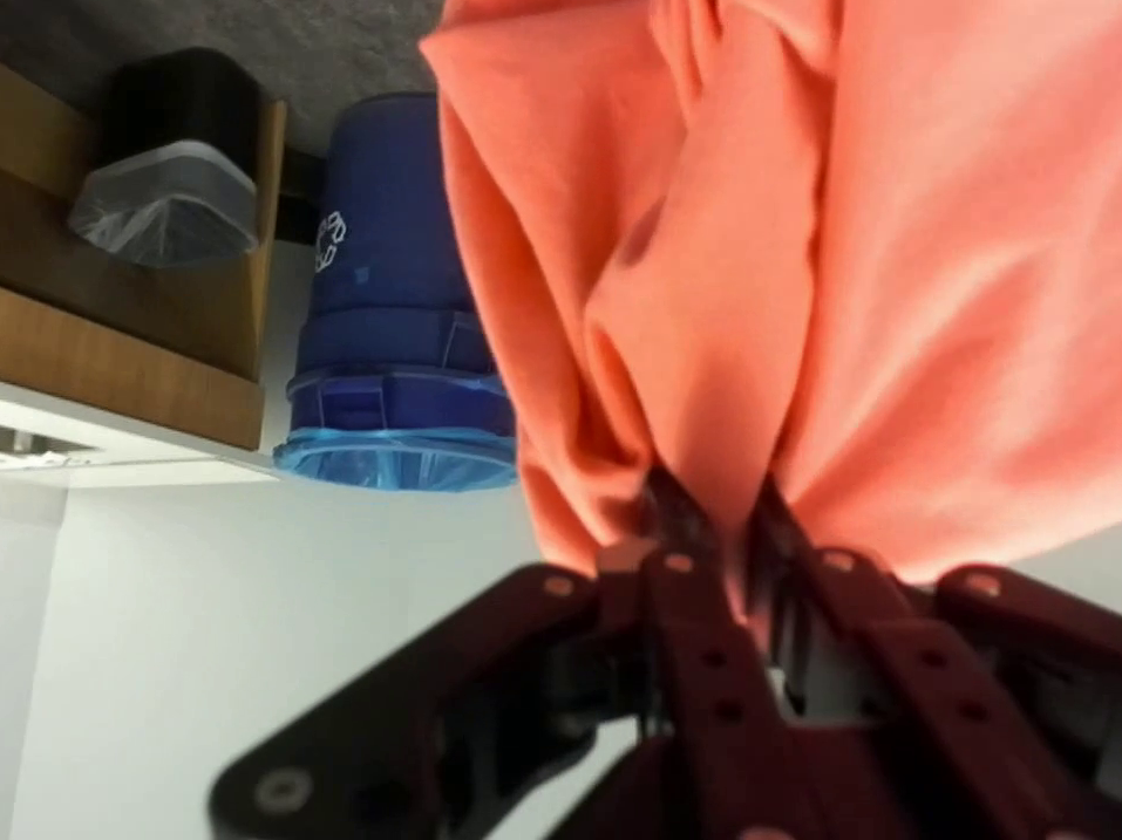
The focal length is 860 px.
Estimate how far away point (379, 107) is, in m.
2.168
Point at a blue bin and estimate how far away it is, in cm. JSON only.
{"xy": [398, 288], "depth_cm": 195.0}
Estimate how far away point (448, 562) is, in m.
2.224
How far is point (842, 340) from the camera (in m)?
0.164
